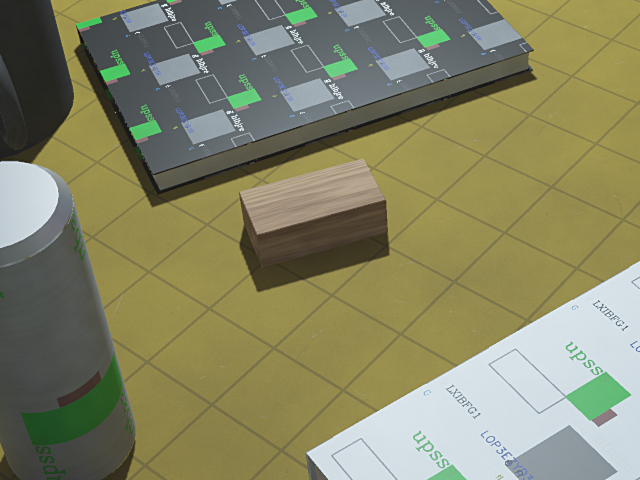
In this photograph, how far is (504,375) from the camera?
20.50 inches

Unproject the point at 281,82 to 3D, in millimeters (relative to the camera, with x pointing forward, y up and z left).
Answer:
(688, 81, 20)

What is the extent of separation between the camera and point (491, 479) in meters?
0.486

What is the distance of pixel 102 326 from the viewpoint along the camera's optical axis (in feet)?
1.617

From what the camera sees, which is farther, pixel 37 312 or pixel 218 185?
pixel 218 185

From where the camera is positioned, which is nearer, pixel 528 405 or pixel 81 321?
pixel 81 321

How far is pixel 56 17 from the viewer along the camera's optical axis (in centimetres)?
77.1

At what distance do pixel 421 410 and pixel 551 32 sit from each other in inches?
11.44

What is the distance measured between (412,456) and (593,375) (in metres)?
0.080

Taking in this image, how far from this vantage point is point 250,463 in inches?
20.99

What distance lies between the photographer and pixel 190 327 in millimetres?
589

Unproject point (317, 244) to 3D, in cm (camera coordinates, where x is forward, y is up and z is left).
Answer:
(61.3, -0.2, 0.1)

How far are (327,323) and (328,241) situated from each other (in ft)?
0.152

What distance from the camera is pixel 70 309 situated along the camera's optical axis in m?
0.467

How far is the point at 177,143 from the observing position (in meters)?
0.659

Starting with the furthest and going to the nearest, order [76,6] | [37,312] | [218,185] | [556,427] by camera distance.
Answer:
1. [76,6]
2. [218,185]
3. [556,427]
4. [37,312]

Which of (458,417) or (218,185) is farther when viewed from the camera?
(218,185)

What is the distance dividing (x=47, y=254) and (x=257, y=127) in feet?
0.768

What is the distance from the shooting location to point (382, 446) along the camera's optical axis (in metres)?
0.501

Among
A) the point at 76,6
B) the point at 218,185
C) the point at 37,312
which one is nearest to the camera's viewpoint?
the point at 37,312

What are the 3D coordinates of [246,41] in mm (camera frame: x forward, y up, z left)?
(716, 107, 39)

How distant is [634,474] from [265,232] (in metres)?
0.200

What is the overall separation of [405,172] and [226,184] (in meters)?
0.088
